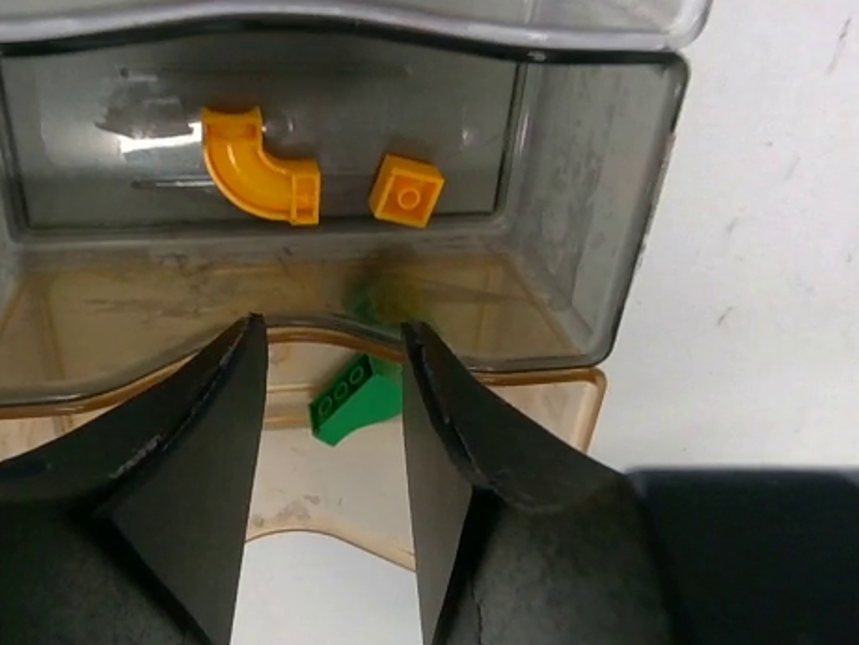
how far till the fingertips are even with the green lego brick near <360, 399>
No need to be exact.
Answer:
In the gripper's forward direction, the gap from the tips to the green lego brick near <360, 399> measures 3 cm.
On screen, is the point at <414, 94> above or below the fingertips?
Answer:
The point at <414, 94> appears above the fingertips in the camera image.
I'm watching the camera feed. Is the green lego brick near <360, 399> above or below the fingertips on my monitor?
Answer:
The green lego brick near <360, 399> appears below the fingertips in the image.
